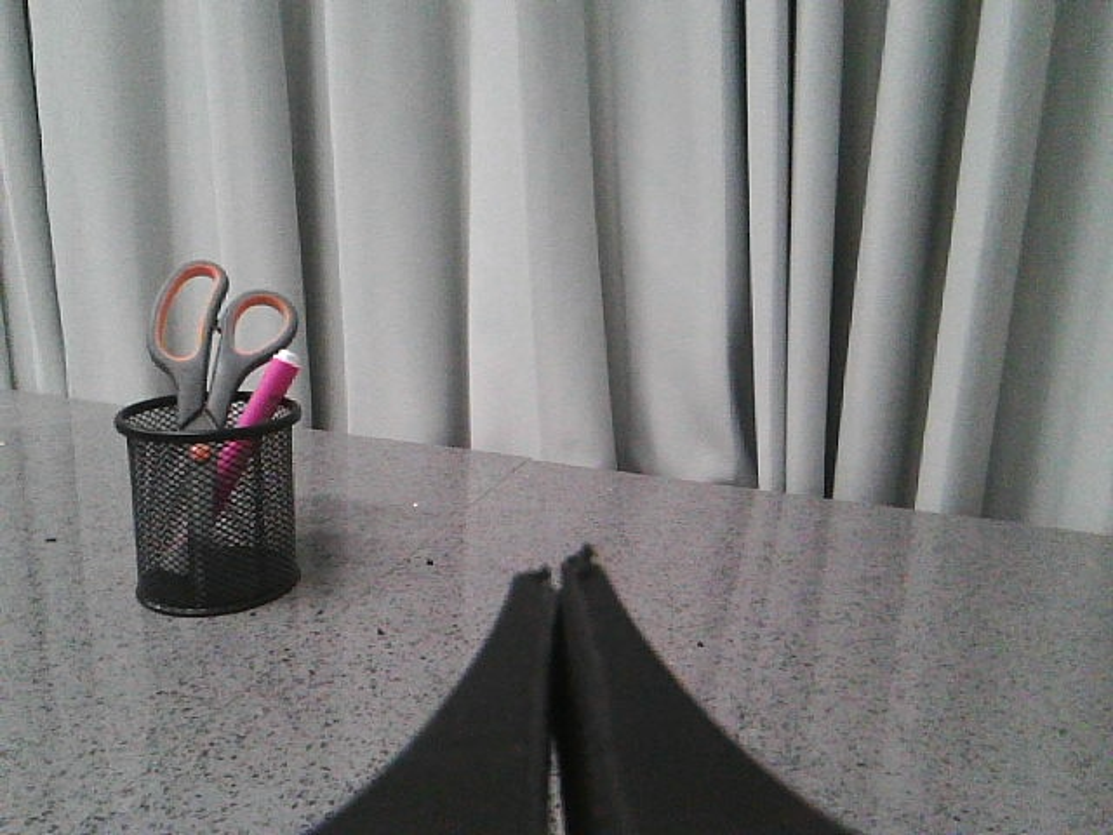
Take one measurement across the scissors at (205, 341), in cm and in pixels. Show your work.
True size ≈ 6.8 cm
Edges: (156, 301), (247, 375)
Apparent size = sqrt((247 - 156)^2 + (375 - 301)^2) = 117 px
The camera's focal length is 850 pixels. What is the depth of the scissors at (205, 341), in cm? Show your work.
Depth = focal length * true size / apparent size = 850 * 6.8 / 117 = 49.4 cm
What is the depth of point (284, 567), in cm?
45.9
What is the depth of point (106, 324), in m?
0.821
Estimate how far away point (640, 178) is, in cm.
68.7
